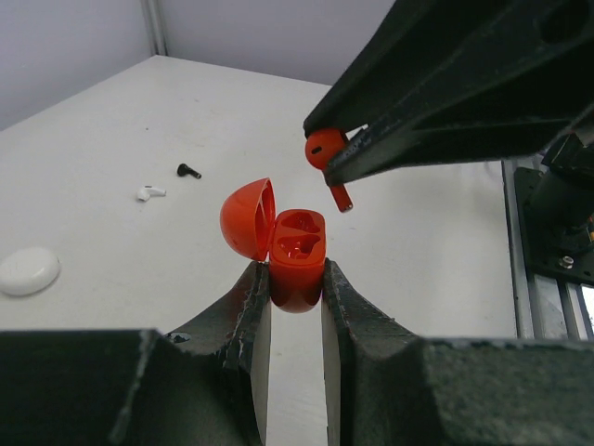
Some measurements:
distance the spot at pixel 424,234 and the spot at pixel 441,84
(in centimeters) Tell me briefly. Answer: Looks like 32.9 cm.
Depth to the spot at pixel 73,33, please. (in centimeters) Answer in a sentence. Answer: I'd estimate 61.8 cm.
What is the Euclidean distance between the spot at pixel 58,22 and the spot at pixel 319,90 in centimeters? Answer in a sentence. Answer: I get 44.8 cm.
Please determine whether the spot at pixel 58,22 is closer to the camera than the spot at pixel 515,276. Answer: no
